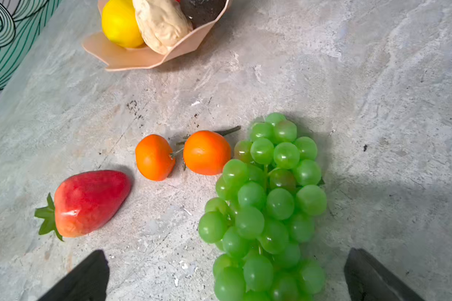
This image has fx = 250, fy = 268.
Query: To move the strawberry located at <89, 203> to the centre of the picture, should it be slid left or right?
Options: right | left
Result: right
Query: If the hand sits mid-frame, which side of it, right or left, has more room to spare because of the strawberry located at <89, 203>?
Options: right | left
Result: right
Query: Assuming the grapes located at <268, 210> and the strawberry located at <89, 203> were identical in real size, which would cover fewer pixels, the strawberry located at <89, 203> or the grapes located at <268, 210>?
Options: the grapes | the strawberry
Result: the strawberry
